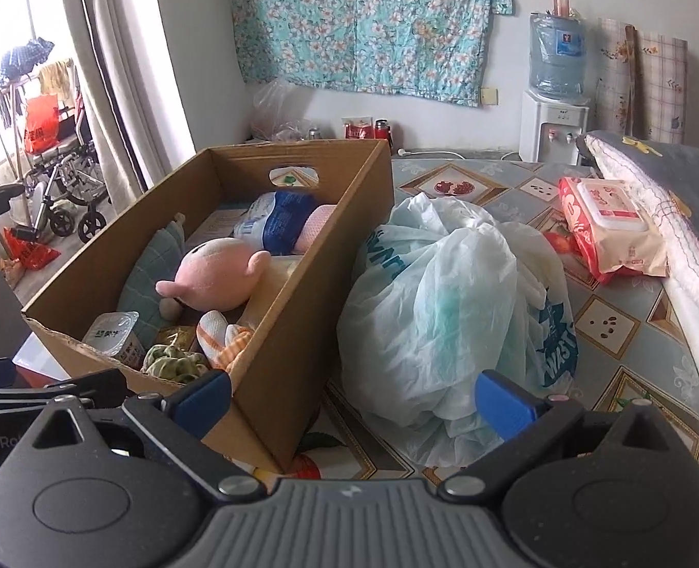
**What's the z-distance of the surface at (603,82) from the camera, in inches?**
48.2 in

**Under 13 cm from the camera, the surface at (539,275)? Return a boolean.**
false

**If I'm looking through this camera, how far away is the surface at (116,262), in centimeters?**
38.9 cm

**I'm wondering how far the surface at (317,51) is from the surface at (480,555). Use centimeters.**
189.4 cm

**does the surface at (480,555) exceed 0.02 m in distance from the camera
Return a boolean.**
true

